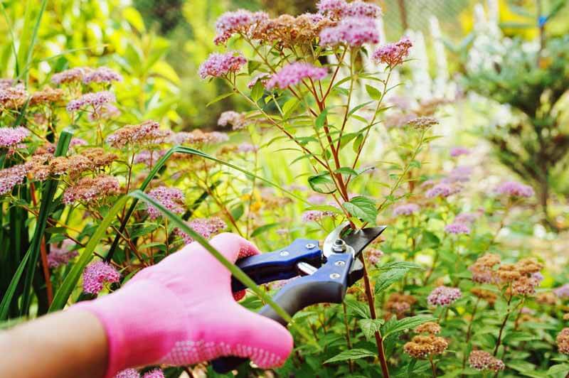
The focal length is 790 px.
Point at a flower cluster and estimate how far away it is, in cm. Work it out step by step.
Position in the image: (508, 273)
Endpoints: (469, 267), (542, 279)
Size in pixels = √((542 − 469)² + (279 − 267)²) = 74 px
Actual size ≈ 8.5 cm
Distance = focal length × actual size / size in pixels = 790 × 8.5 / 74 = 90.7 cm
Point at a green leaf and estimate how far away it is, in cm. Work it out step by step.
Position in the image: (220, 258)
Endpoints: (134, 190), (319, 347)
Size in pixels = √((319 − 134)² + (347 − 190)²) = 243 px
Actual size ≈ 18.3 cm
Distance = focal length × actual size / size in pixels = 790 × 18.3 / 243 = 59.5 cm
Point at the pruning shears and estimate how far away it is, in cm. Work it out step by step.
Position in the image: (310, 273)
Endpoints: (212, 363), (384, 227)
Size in pixels = √((384 − 212)² + (363 − 227)²) = 219 px
Actual size ≈ 19.3 cm
Distance = focal length × actual size / size in pixels = 790 × 19.3 / 219 = 69.6 cm
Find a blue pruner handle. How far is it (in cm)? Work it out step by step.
Position in the image: (279, 263)
Endpoints: (231, 280), (319, 249)
Size in pixels = √((319 − 231)² + (280 − 249)²) = 93 px
Actual size ≈ 8.4 cm
Distance = focal length × actual size / size in pixels = 790 × 8.4 / 93 = 71.4 cm
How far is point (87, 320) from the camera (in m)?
0.547
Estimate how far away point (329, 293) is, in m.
0.635
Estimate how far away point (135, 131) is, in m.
0.823
